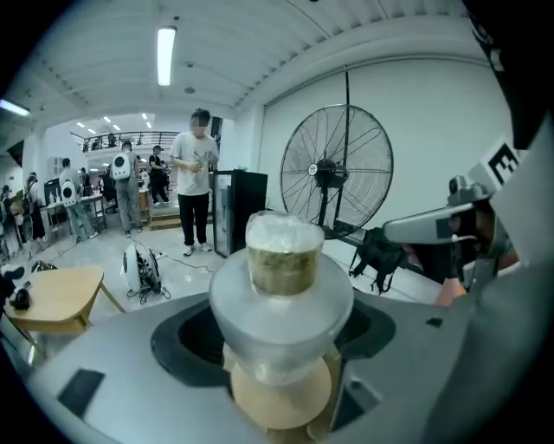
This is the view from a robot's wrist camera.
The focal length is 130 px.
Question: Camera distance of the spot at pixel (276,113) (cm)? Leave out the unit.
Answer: 203.5

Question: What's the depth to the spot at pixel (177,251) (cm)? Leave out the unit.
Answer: 162.0

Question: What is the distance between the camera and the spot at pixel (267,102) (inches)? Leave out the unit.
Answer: 82.8

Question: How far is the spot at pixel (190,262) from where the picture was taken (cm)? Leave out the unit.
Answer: 144.0

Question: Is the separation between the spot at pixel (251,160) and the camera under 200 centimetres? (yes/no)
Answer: No

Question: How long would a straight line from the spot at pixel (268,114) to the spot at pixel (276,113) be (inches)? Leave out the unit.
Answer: 10.4

